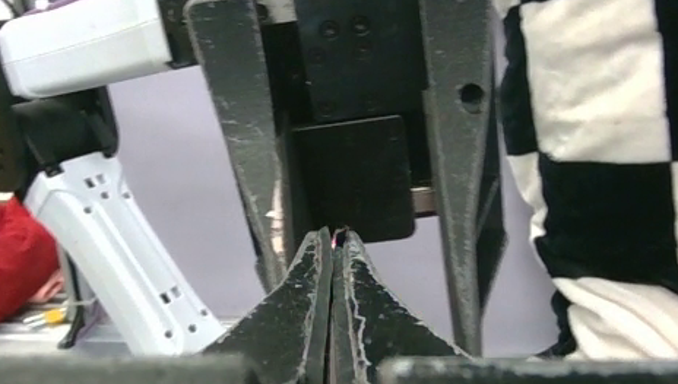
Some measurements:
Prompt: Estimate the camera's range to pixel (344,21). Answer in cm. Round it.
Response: 20

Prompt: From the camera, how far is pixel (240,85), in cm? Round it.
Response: 19

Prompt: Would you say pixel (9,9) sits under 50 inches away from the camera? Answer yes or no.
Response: Yes.

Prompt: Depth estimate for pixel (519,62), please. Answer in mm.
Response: 588

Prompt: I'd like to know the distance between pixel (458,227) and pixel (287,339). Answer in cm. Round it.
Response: 10

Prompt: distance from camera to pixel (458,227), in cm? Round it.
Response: 17

